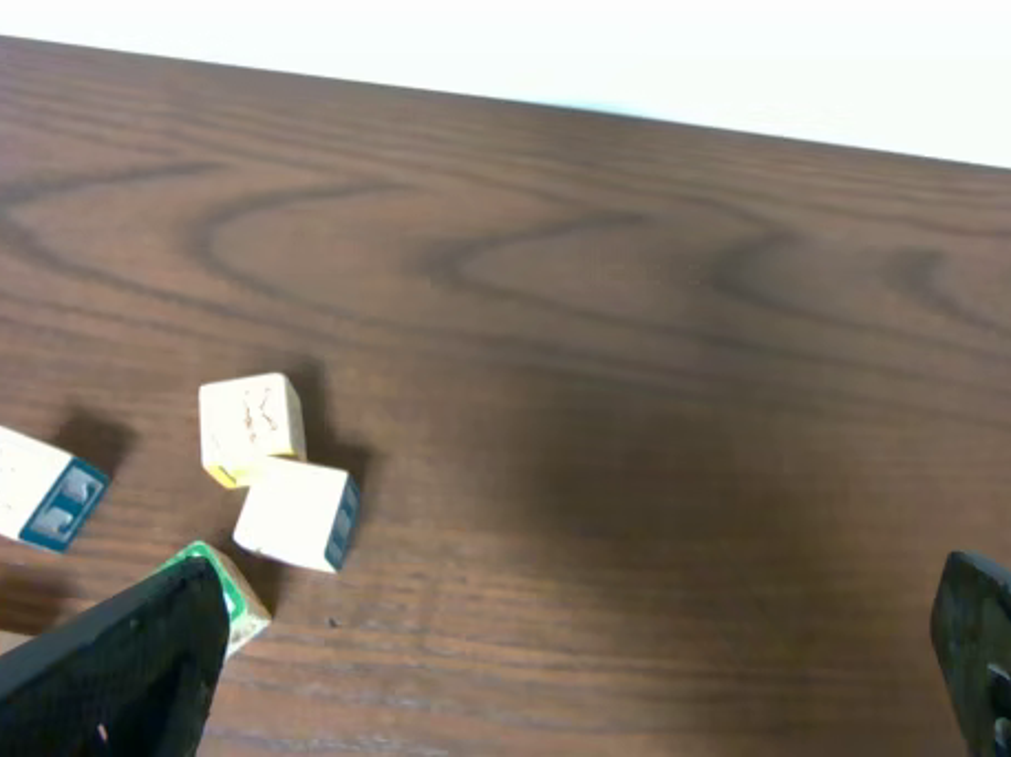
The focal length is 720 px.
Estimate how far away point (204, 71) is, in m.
0.360
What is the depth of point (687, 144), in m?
0.373
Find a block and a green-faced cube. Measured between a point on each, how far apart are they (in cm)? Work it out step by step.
Block: at (25, 491), depth: about 23.2 cm
Green-faced cube: at (250, 616), depth: about 23.2 cm
Gap across the image: about 8.5 cm
Depth gap = 23.2 - 23.2 = 0.0 cm
Distance = sqrt(gap across the image^2 + depth gap^2) = sqrt(8.5^2 + 0.0^2) = 8.5 cm
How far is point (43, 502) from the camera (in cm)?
23.3
